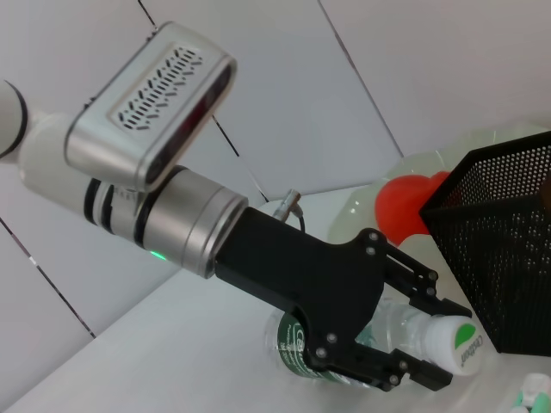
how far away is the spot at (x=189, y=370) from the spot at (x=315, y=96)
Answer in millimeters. It's about 409 mm.
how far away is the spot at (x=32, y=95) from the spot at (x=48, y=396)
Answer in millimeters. It's about 462 mm.
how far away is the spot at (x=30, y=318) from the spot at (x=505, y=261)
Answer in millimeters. It's about 772 mm.
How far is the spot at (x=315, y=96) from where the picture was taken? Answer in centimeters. 74.7 cm or so.
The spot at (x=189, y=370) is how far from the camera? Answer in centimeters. 56.3 cm or so.
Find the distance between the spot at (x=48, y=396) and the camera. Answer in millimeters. Close to 742 mm.
